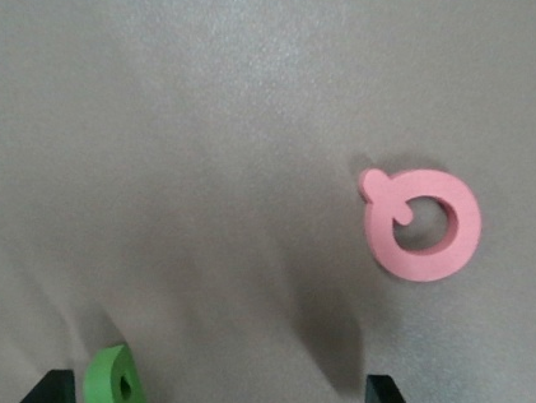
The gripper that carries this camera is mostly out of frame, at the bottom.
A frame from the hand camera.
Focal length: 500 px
the green letter at (x=121, y=402) offset left or right of the gripper	left 2.8 cm
